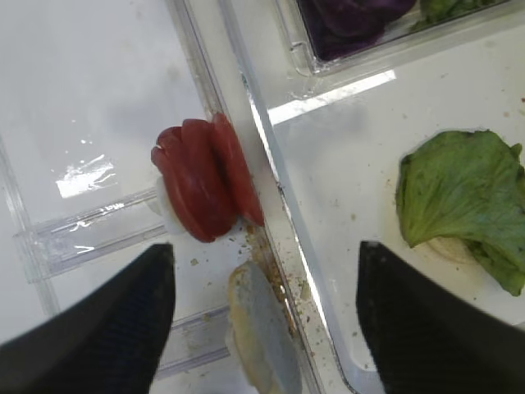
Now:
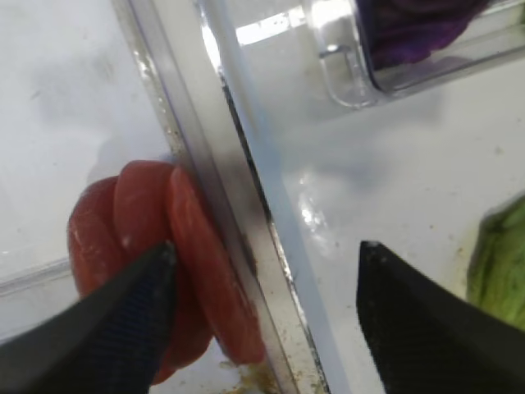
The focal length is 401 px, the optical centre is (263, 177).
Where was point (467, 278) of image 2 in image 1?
[395, 199]
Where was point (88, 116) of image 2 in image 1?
[160, 102]
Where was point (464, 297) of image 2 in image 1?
[395, 213]
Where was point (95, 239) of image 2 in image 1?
[172, 144]
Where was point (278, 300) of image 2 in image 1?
[277, 221]
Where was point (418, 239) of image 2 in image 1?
[361, 173]
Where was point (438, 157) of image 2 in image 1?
[368, 121]
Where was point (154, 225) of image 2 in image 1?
[203, 141]
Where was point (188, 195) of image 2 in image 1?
[223, 118]
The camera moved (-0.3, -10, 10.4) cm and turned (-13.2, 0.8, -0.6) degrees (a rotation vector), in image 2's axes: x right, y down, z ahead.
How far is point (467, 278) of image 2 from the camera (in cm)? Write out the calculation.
Match in image 1: (395, 199)
Lens distortion: small
Corrected for the turn = (395, 199) rotated by (13.2, -0.8, 0.6) degrees = (391, 107)
Parallax in y = 107 - 278 = -171 px
Pixels from centre = 107 - 177 = -70 px
Depth = (focal length * move down - pixels from centre * move ahead) / parallax = (401 * (-10) - (-70) * 10.4) / (-171) = (-4010 - (-728)) / (-171) = -3282 / (-171) = 19.2 cm
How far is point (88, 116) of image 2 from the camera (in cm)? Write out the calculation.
Match in image 1: (160, 102)
Lens distortion: small
Corrected for the turn = (160, 102) rotated by (13.2, -0.8, 0.6) degrees = (147, -2)
Parallax in y = -2 - 116 = -118 px
Pixels from centre = -2 - 177 = -179 px
Depth = (focal length * move down - pixels from centre * move ahead) / parallax = (401 * (-10) - (-179) * 10.4) / (-118) = (-4010 - (-1861.6)) / (-118) = -2148.4 / (-118) = 18.2 cm
